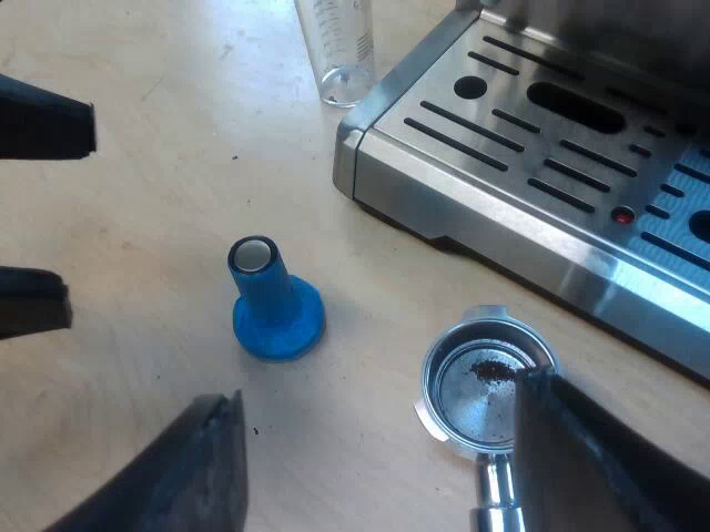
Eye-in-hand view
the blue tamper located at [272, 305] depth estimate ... 0.343 meters
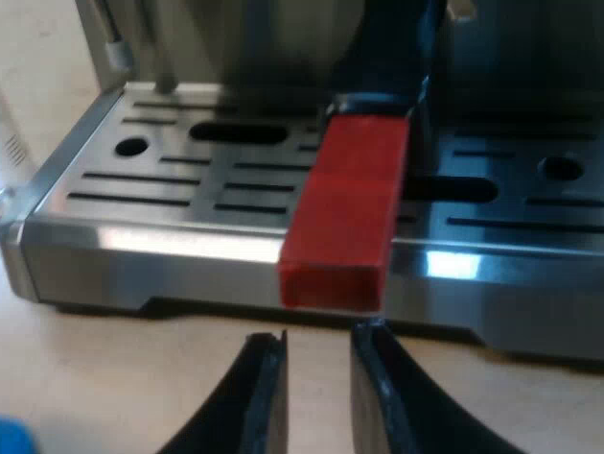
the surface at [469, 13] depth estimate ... 0.237 meters
